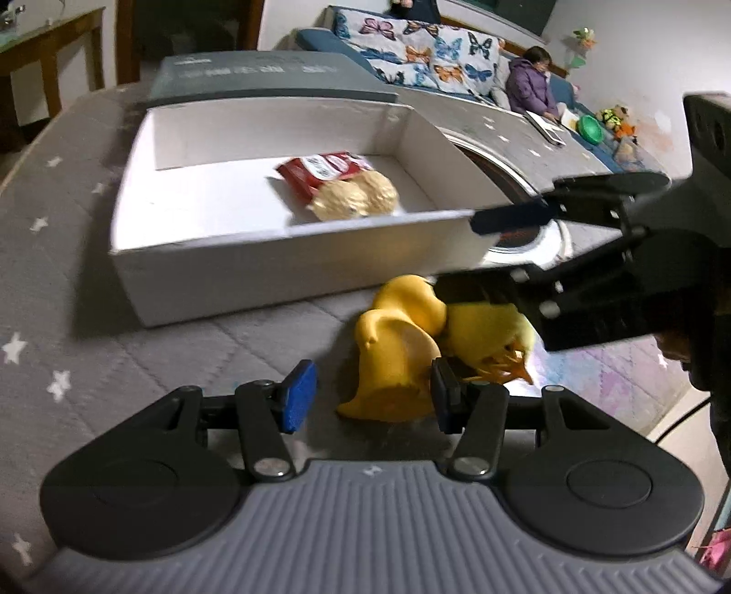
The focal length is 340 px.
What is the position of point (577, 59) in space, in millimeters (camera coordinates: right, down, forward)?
(1976, -2192, 2278)

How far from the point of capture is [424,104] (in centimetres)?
55.3

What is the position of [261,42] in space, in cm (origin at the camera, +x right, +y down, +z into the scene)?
(-63.7, -140.5, 150.7)

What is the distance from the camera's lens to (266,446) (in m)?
0.067

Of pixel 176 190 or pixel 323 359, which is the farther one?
pixel 176 190

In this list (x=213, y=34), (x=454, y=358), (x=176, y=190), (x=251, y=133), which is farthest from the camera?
(x=213, y=34)

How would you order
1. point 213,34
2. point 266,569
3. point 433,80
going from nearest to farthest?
point 266,569 → point 433,80 → point 213,34

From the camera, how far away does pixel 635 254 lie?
10.3 cm

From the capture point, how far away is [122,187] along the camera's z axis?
154 mm

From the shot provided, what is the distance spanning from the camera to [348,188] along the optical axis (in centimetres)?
25.2

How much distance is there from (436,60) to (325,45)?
2.705 feet

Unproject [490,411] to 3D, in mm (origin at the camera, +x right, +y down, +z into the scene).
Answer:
(32, 34, 84)

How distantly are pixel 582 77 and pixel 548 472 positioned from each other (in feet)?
11.880

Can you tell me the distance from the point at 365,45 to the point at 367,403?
189.9 centimetres

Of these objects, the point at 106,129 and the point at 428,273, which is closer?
the point at 428,273

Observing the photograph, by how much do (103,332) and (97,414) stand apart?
0.056 m

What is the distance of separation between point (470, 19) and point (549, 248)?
288.8cm

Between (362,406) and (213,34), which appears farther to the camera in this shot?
(213,34)

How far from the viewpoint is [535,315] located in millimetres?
123

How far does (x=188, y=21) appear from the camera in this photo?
80.62 inches

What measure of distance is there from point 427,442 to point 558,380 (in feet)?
0.415

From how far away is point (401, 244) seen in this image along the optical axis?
0.708 ft

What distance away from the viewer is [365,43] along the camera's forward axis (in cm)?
148.7
